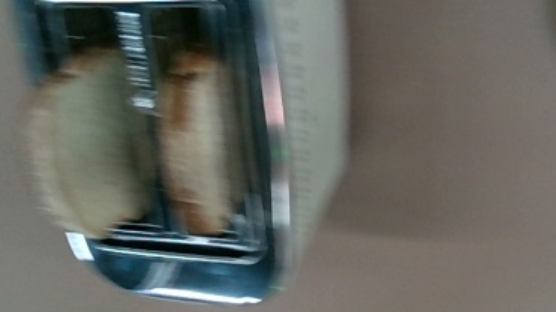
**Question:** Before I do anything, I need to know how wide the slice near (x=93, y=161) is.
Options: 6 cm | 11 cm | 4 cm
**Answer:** 6 cm

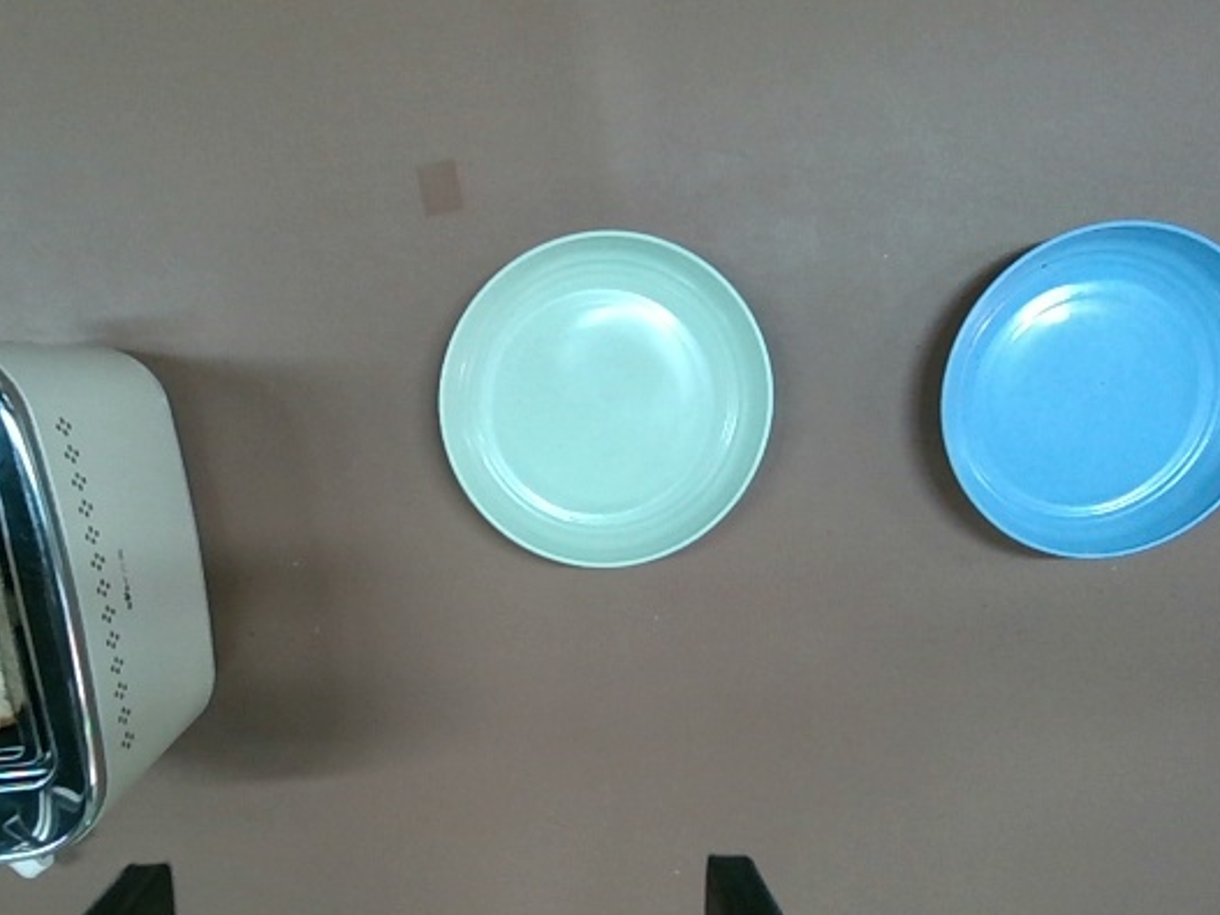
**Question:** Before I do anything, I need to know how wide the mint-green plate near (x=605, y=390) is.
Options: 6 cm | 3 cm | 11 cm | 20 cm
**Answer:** 20 cm

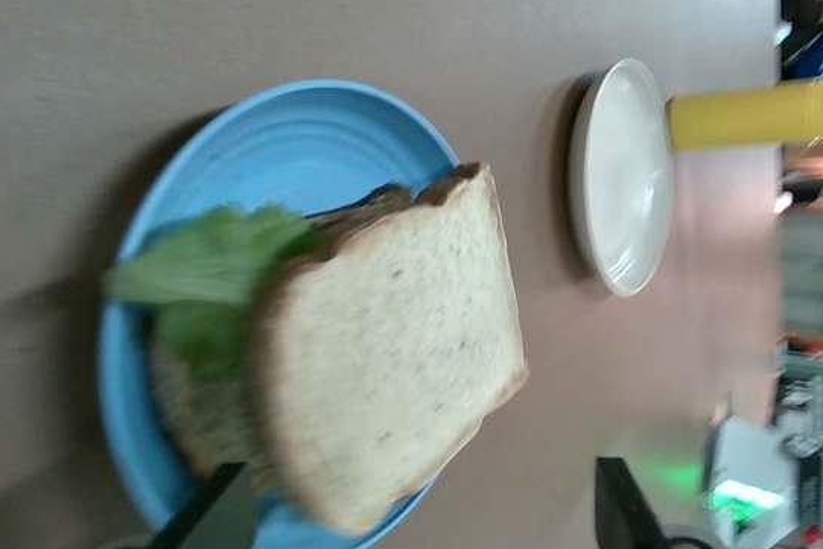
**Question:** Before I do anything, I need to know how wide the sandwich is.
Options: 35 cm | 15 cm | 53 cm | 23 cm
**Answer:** 15 cm

